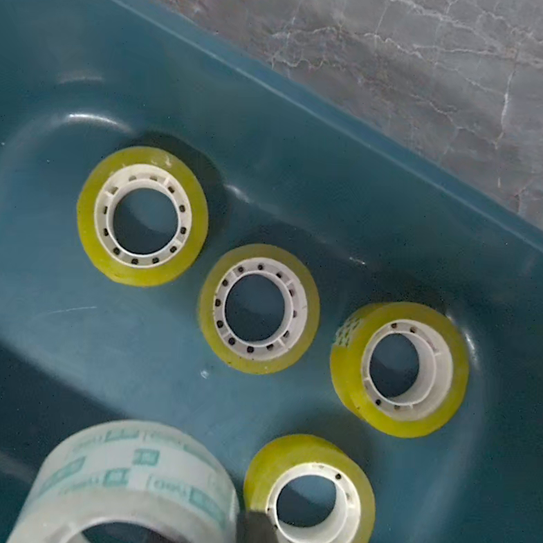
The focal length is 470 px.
the yellow tape roll at 140,167 width, estimated (centimeters) = 5
